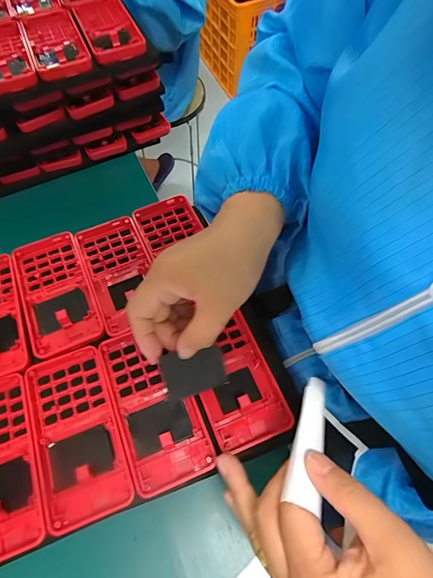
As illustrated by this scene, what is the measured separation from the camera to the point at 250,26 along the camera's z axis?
1.390 m

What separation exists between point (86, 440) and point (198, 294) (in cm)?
15.3

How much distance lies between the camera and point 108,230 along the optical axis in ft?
1.154

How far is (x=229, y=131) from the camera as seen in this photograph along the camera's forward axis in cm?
24.7

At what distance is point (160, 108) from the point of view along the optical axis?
488 millimetres

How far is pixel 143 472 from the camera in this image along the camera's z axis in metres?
0.251

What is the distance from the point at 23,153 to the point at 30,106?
92 mm

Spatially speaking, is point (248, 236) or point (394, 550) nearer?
point (394, 550)

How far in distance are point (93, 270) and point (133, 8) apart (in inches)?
22.52

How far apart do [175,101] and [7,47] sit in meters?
0.580

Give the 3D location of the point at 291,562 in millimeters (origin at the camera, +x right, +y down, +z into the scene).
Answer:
(38, 141, 183)

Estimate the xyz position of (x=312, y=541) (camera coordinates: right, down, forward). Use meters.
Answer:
(0.049, 0.130, 0.183)

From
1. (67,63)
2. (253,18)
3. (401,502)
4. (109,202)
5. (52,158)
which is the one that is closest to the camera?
(401,502)

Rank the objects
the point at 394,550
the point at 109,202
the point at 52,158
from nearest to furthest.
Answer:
the point at 394,550 < the point at 52,158 < the point at 109,202

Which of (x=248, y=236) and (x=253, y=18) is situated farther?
(x=253, y=18)

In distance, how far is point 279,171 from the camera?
0.770 ft

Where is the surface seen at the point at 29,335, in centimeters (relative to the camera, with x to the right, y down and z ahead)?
(-16.4, 4.0, 28.7)

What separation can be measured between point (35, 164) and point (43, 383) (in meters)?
0.358

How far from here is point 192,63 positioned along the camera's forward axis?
0.858 meters

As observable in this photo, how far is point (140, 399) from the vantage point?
279 mm

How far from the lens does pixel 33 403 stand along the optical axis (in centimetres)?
26.9

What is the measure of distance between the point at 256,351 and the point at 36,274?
0.223 meters

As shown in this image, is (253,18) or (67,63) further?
(253,18)
